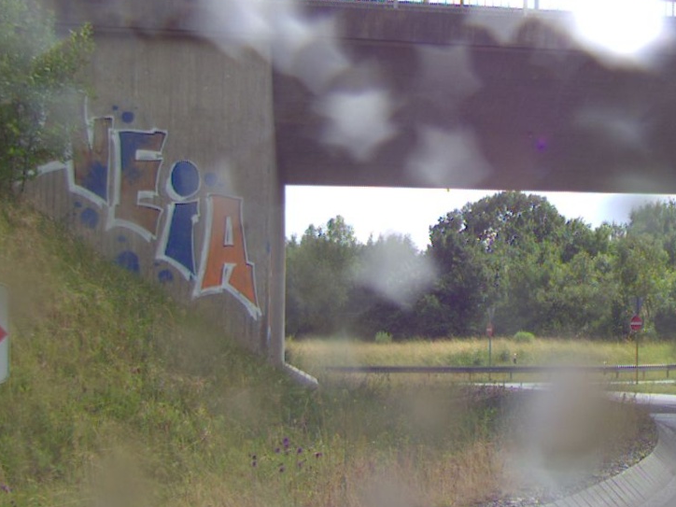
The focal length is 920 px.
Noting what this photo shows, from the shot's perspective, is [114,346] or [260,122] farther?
[260,122]

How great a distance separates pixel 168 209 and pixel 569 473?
8.96 metres

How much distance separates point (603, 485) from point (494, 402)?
626cm

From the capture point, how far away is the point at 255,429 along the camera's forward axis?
9.78m

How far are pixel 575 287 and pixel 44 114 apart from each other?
58.9m

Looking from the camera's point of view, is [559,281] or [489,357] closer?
[489,357]

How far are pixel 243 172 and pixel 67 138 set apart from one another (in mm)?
2701

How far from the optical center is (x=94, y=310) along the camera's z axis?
1054cm

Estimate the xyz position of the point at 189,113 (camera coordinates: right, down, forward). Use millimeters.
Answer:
(-2304, -2086, 15016)

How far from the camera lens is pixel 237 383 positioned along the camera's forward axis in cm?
1043

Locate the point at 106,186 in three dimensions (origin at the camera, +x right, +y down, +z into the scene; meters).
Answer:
(-3.54, -0.97, 14.79)

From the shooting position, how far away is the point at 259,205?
48.8 feet

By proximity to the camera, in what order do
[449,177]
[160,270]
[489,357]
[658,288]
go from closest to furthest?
[160,270] → [449,177] → [489,357] → [658,288]

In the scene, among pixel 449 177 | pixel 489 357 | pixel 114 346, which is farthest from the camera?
pixel 489 357

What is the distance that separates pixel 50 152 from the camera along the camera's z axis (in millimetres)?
12412

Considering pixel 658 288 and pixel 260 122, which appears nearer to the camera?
pixel 260 122

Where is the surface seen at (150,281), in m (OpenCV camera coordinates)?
(-2.46, 0.38, 12.55)

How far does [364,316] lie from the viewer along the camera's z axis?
79988 mm

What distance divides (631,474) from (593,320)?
195 feet

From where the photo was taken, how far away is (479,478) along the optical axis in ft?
23.4

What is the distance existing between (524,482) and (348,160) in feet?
48.7

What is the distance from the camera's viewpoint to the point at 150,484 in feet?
24.7

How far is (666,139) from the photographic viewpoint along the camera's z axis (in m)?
18.3
